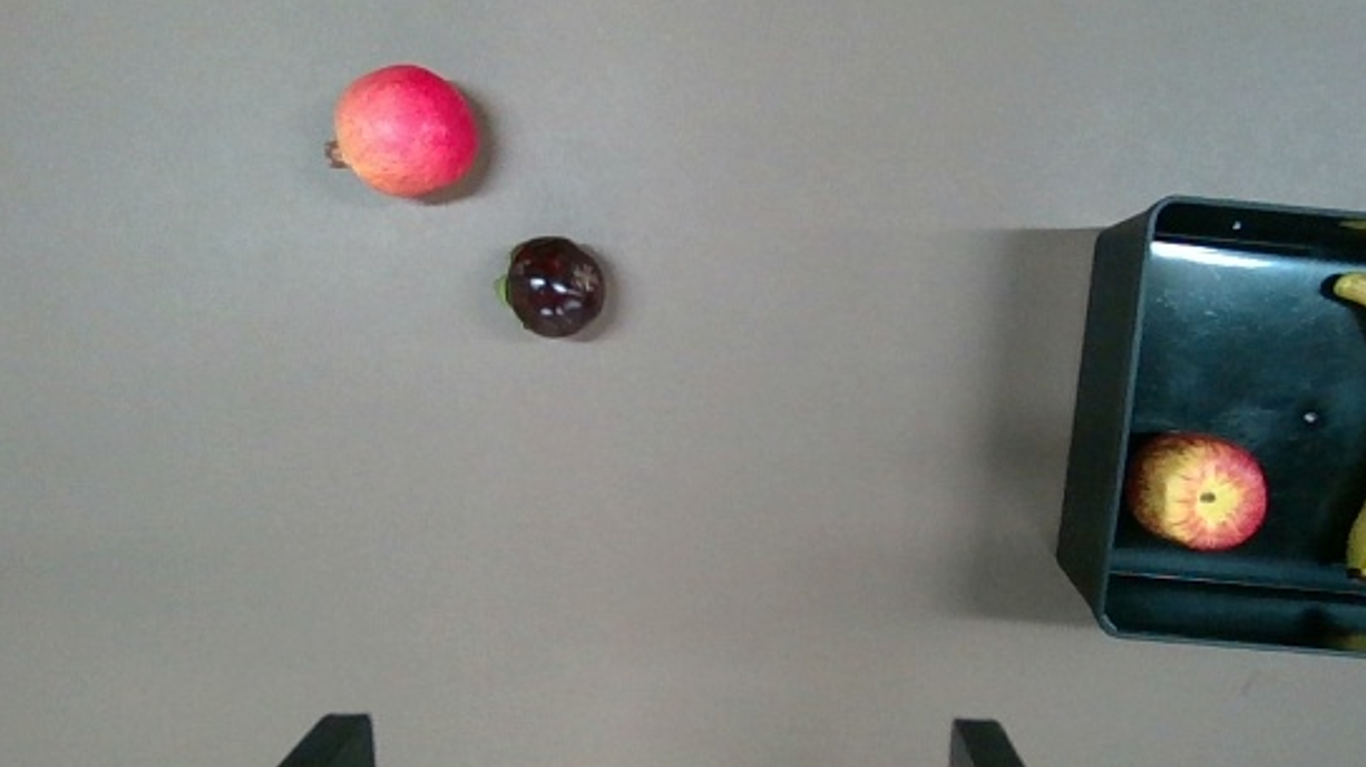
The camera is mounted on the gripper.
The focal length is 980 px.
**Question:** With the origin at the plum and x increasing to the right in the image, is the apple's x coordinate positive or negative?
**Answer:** positive

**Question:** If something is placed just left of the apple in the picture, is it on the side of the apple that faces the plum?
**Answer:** yes

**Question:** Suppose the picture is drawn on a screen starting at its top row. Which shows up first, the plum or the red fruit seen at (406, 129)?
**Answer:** the red fruit

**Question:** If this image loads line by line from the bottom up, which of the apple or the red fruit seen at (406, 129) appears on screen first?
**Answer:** the apple

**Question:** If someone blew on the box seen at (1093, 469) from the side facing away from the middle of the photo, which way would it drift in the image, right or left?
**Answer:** left

